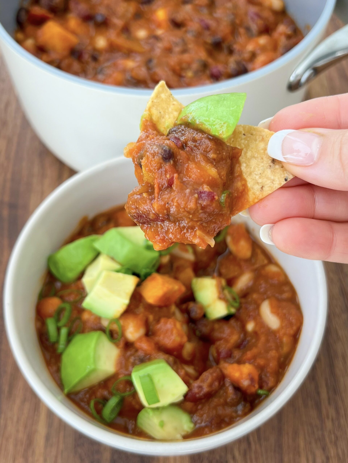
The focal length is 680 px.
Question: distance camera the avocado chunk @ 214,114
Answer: ~25.2 centimeters

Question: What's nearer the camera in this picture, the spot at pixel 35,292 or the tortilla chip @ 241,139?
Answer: the tortilla chip @ 241,139

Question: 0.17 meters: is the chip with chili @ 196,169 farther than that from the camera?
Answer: yes

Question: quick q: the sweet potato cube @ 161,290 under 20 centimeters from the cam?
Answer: no

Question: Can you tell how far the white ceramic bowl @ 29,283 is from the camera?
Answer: ~31.0 centimeters

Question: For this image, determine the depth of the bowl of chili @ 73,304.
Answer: ~32.0 centimeters

